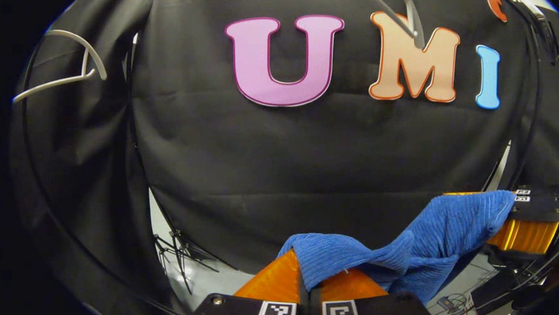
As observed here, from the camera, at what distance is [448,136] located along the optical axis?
0.486 m

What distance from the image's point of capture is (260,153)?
55.4 centimetres

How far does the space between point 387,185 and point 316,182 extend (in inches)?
9.29

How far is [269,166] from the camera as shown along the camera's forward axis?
56.6 cm

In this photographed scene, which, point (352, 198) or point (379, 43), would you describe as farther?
point (352, 198)

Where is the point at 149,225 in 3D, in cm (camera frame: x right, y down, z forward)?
(-49.5, 28.1, 61.6)

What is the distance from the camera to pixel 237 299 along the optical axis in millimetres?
69

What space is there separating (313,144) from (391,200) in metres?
0.357

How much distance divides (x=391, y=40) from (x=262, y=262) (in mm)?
1017

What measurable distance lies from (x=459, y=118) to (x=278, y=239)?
78.4cm

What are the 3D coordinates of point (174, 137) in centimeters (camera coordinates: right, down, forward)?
(-31.7, -6.4, 55.4)

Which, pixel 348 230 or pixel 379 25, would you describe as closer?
pixel 379 25

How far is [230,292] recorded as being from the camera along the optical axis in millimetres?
825

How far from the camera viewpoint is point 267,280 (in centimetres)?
9.3

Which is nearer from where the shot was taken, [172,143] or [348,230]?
[172,143]

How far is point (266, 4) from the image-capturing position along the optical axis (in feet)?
1.322

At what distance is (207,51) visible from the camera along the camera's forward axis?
46.4cm

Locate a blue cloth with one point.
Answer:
(411, 248)
